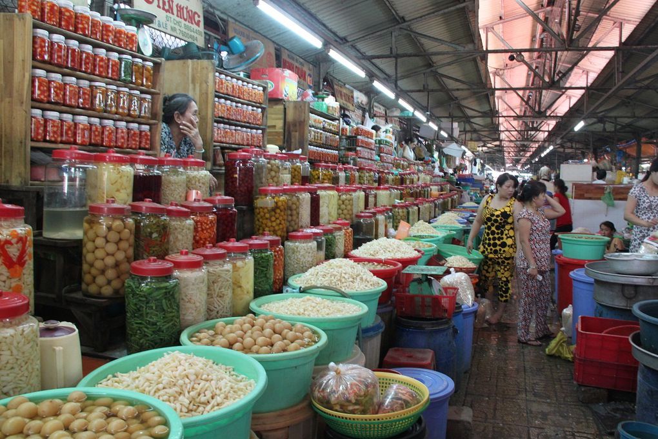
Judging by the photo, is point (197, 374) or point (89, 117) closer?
point (197, 374)

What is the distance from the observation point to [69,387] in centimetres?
144

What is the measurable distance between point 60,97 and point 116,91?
517 mm

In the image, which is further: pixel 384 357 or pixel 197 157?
pixel 197 157

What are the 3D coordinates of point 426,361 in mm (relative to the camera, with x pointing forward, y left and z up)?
(2770, -541, -783)

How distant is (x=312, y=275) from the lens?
267 cm

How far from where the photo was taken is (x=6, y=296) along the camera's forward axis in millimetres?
1261

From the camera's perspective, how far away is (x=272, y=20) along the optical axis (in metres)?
6.61

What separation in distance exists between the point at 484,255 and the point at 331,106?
10.6 feet

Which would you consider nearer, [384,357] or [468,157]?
[384,357]

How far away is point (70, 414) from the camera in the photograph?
1080 millimetres

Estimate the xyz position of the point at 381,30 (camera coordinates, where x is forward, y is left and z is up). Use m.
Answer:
(8.05, -0.85, 3.04)

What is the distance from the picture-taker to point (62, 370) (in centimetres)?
141

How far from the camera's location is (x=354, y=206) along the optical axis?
445cm

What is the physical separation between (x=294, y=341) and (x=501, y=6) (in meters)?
8.81

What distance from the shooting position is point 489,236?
5.37 metres

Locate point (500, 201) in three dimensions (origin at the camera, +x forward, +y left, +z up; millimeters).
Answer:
(5371, -1845, 190)

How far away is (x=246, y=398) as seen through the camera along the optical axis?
1.30m

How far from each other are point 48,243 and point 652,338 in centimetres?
284

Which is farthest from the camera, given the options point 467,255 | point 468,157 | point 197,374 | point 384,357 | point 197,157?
point 468,157

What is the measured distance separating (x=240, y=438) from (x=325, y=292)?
1.18 meters

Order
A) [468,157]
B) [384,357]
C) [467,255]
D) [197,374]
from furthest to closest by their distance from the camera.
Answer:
[468,157] > [467,255] > [384,357] > [197,374]

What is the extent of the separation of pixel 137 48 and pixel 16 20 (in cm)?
110
